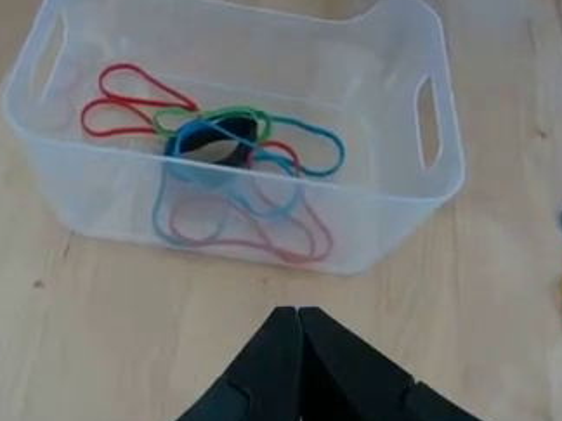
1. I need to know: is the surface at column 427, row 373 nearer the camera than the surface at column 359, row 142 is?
Yep
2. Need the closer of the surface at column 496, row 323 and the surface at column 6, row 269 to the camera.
Closer: the surface at column 6, row 269
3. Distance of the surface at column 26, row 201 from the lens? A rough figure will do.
The camera is 282 millimetres from the surface at column 26, row 201.
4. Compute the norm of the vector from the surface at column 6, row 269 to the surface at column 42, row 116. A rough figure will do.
roughly 99 millimetres
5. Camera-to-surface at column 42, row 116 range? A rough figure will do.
Somewhere near 314 millimetres.
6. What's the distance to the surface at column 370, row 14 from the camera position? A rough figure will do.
323 millimetres or so.
